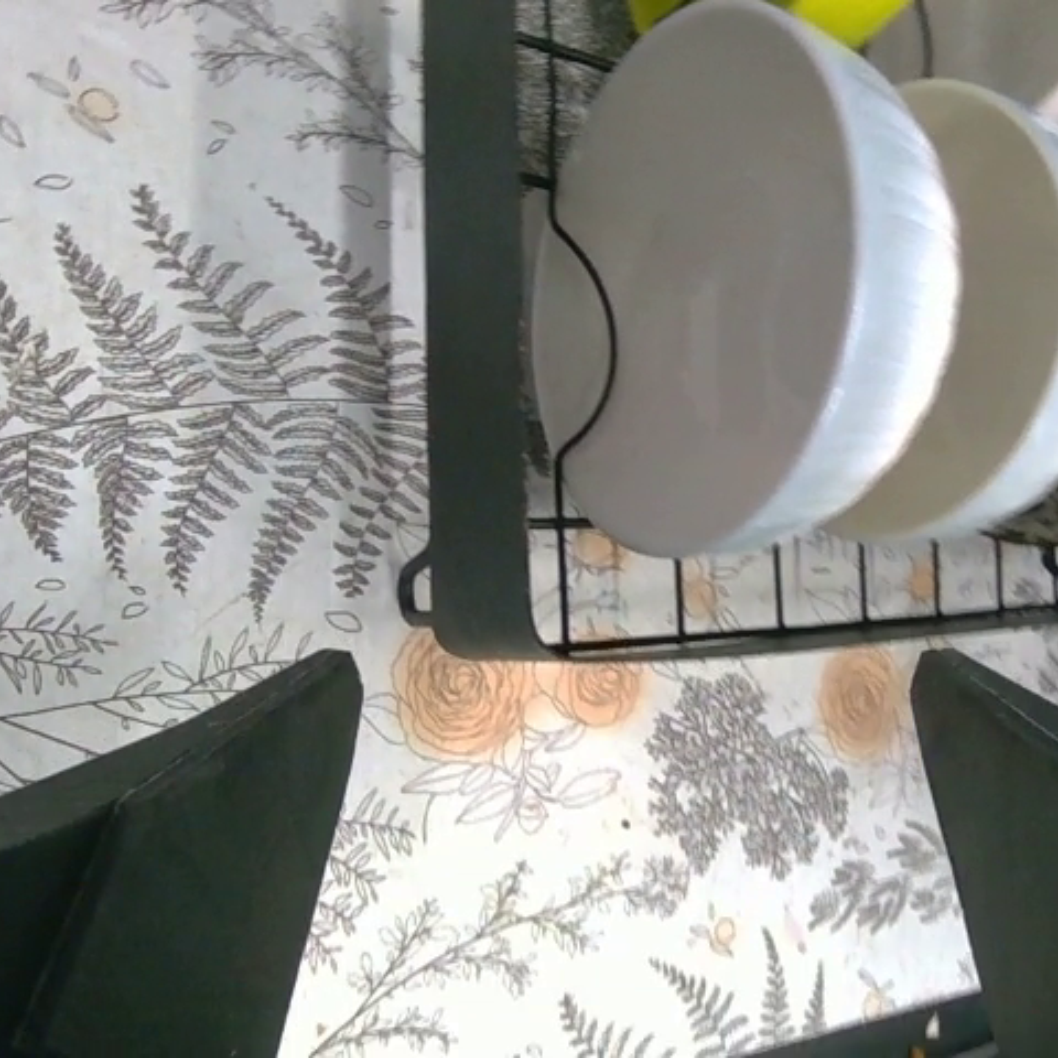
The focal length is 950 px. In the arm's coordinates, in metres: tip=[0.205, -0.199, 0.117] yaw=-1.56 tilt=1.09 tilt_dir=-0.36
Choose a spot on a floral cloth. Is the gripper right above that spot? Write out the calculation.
Floral cloth: at (71, 210)
Going straight down, the gripper lands at: (483, 651)
Error right in the image ≈ -0.078 m
Error up in the image ≈ 0.097 m
Image right, in the arm's axes = (cos(yaw), sin(yaw)) = (cos(-1.56), sin(-1.56)) = (0.011, -1.000)
Image up, in the arm's axes = (-sin(yaw), cos(yaw)) = (1.000, 0.011)
Move = error right × image right + error up × image up = -0.078 × (0.011, -1.000) + 0.097 × (1.000, 0.011) = (0.096, 0.079) m
Goal = tip + move = (0.205, -0.199) + (0.096, 0.079) = (0.301, -0.120) m
Distance to move = √(0.096² + 0.079²) = 0.124 m
Lined up (within 0.02 m)? 0.124 ≥ 0.02, so no
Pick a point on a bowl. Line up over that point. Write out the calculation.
Bowl: at (752, 203)
Going straight down, the gripper lands at: (483, 651)
Error right in the image ≈ 0.034 m
Error up in the image ≈ 0.090 m
Image right, in the arm's axes = (cos(yaw), sin(yaw)) = (cos(-1.56), sin(-1.56)) = (0.011, -1.000)
Image up, in the arm's axes = (-sin(yaw), cos(yaw)) = (1.000, 0.011)
Move = error right × image right + error up × image up = 0.034 × (0.011, -1.000) + 0.090 × (1.000, 0.011) = (0.090, -0.033) m
Goal = tip + move = (0.205, -0.199) + (0.090, -0.033) = (0.295, -0.232) m
Distance to move = √(0.090² + (-0.033)²) = 0.096 m
Lined up already (within 0.02 m)? 0.096 ≥ 0.02, so no
